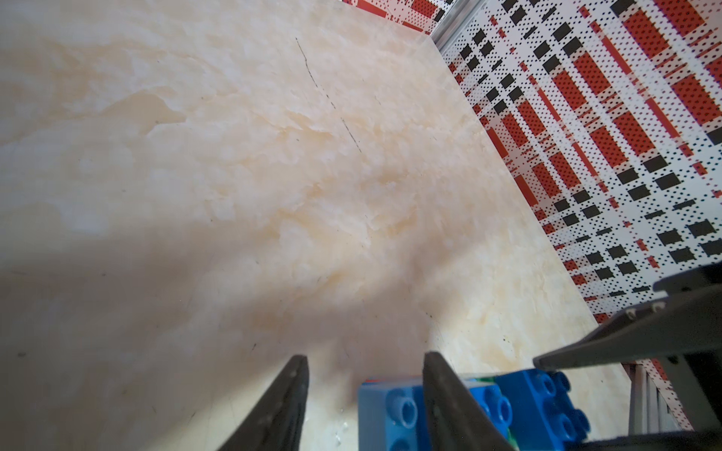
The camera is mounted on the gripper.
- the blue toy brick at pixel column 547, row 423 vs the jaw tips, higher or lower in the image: Lower.
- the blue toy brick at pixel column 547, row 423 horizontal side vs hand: Right.
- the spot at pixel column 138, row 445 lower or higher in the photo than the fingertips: Lower.
